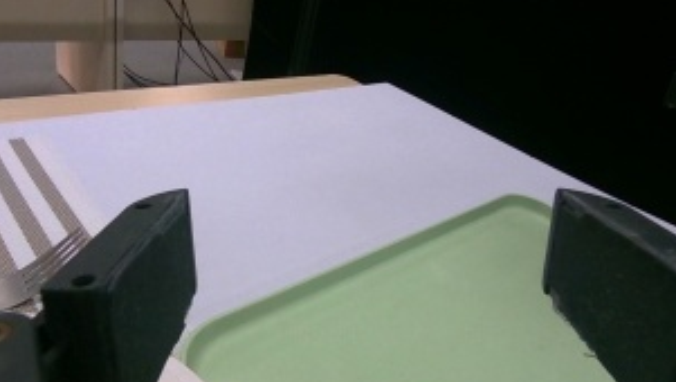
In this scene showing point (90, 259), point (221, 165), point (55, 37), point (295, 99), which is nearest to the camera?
point (90, 259)

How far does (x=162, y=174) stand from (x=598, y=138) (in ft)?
2.909

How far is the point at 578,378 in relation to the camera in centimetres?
30.3

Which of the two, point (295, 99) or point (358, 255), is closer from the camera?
point (358, 255)

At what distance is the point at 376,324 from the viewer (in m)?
0.303

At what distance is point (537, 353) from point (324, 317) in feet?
0.458

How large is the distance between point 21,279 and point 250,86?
0.451 metres

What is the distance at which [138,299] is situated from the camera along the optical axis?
0.073 meters

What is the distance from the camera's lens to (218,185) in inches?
16.04

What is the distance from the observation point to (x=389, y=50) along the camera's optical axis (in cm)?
136.4

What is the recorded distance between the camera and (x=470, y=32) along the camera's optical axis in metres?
1.167

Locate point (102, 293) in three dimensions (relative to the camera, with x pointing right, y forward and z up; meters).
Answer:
(-0.031, 0.064, -0.014)

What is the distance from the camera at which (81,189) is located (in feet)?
1.177

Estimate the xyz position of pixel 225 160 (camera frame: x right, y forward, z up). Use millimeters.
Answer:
(-103, 444, 28)

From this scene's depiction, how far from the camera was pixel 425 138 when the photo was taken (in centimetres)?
60.4

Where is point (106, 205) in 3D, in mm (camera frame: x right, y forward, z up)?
(-168, 350, -11)

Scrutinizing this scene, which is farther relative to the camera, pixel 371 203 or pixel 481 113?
pixel 481 113

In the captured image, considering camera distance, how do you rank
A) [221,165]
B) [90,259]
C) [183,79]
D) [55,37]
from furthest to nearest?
1. [183,79]
2. [55,37]
3. [221,165]
4. [90,259]

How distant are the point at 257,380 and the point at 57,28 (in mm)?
1556

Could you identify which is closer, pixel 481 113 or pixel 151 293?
pixel 151 293

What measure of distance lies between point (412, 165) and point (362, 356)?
0.936ft

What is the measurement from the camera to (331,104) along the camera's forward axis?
63.4 cm

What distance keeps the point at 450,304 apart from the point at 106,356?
0.970 ft
